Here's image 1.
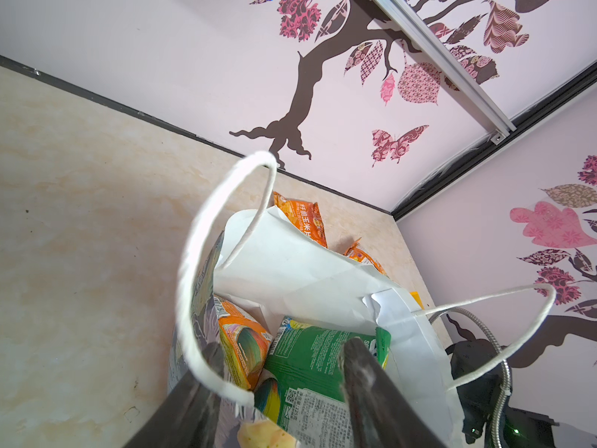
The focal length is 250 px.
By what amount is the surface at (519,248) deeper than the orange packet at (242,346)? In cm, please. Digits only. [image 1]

48.0

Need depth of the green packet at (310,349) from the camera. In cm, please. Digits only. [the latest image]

27.9

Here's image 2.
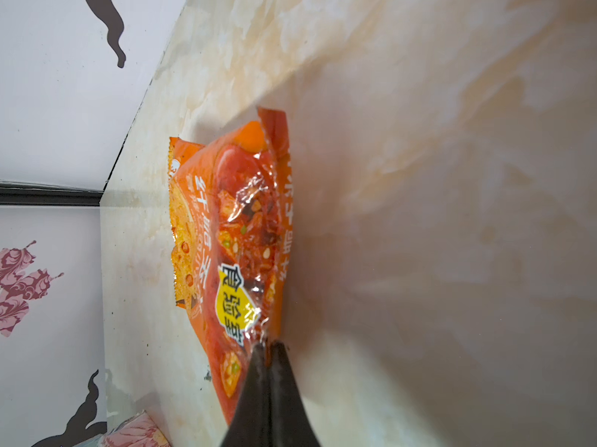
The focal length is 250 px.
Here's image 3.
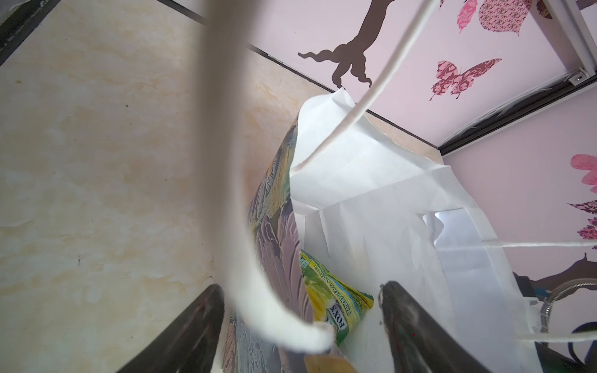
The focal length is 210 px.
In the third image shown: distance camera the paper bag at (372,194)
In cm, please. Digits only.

25.7

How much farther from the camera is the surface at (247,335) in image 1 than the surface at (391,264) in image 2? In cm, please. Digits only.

19.8

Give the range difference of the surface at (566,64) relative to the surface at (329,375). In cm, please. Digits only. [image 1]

42.4

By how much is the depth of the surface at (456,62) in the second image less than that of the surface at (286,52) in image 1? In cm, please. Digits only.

43.6

